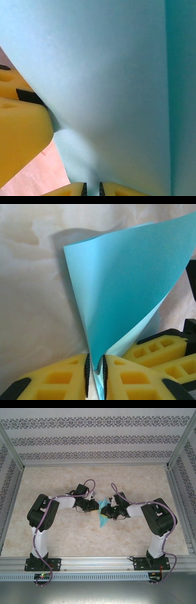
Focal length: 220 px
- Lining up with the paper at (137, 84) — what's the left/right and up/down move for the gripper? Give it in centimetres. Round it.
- Right: 1 cm, up: 5 cm
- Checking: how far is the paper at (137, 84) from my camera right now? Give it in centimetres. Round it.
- 6 cm
